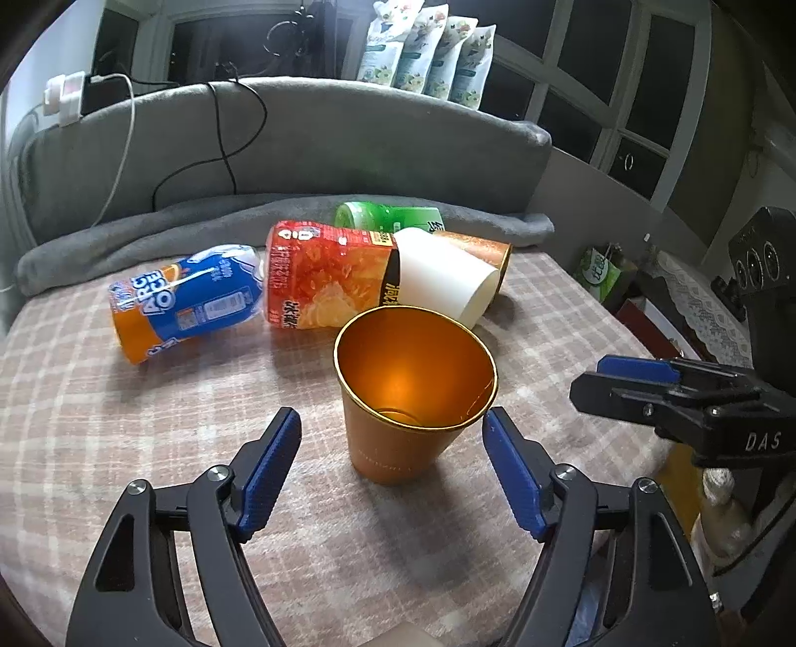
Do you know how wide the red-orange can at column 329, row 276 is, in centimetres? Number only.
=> 8.2
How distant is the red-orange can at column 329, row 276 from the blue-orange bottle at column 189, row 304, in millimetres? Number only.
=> 103
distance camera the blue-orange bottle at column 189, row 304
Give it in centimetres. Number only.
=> 18.1
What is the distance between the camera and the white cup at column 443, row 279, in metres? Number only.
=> 0.238
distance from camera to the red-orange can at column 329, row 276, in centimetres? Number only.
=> 20.3
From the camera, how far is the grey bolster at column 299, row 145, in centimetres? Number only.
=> 30.4
